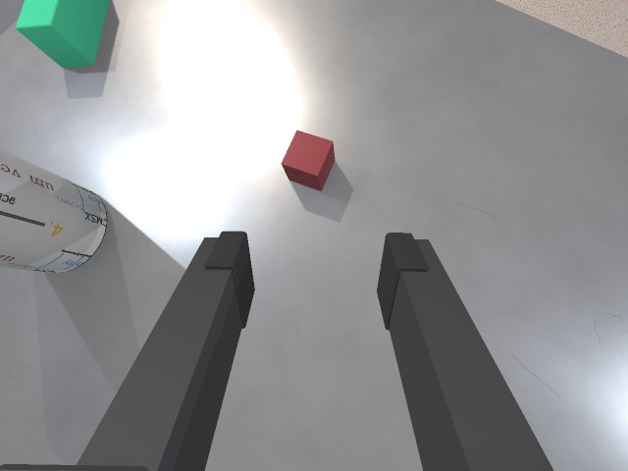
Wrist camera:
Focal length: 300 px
Query: Estimate the distance between the fingertips and the block at [65, 28].
A. 29.6 cm
B. 49.3 cm
Result: A
Query: For alignment with the block at [309, 160], what lateral step should the arm take (cm)?
Result: 0.5 cm left.
Query: Quick check: fingertips to the block at [309, 160], along the approach axis, how far?
A. 10.6 cm
B. 17.2 cm
C. 45.0 cm
D. 27.8 cm
Result: A
Query: How far to the side of the end effector does the spot at [584, 378] lie?
A. 14.7 cm right
B. 14.7 cm left
Result: A
Query: Tell me if the spot at [24, 190] is further right than the fingers.
A. Yes
B. No
Result: B
